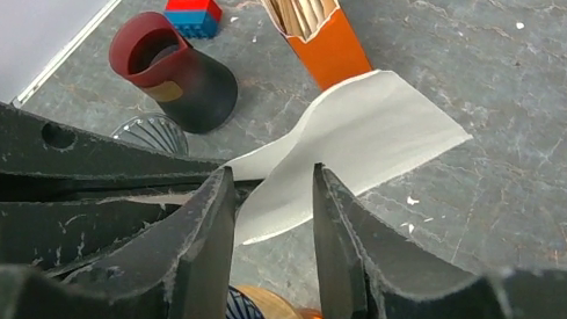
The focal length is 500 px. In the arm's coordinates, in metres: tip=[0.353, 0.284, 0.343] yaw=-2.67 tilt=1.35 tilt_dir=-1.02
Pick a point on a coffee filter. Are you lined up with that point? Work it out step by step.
Coffee filter: at (347, 133)
Going straight down, the gripper lands at: (411, 297)
Offset right in the image: about 0.020 m (as if seen from straight overhead; perspective puts the point's pixel left of the landing spot)
Offset up in the image: about 0.018 m
Image right, in the arm's axes = (cos(yaw), sin(yaw)) = (cos(-2.67), sin(-2.67)) = (-0.891, -0.454)
Image up, in the arm's axes = (-sin(yaw), cos(yaw)) = (0.454, -0.891)
Move = offset right * image right + offset up * image up = 0.020 * (-0.891, -0.454) + 0.018 * (0.454, -0.891) = (-0.010, -0.025) m
New position = tip + move = (0.353, 0.284) + (-0.010, -0.025) = (0.343, 0.259) m
Distance to move = sqrt((-0.010)^2 + (-0.025)^2) = 0.027 m
Lined up (within 0.02 m)? 0.027 >= 0.02, so no
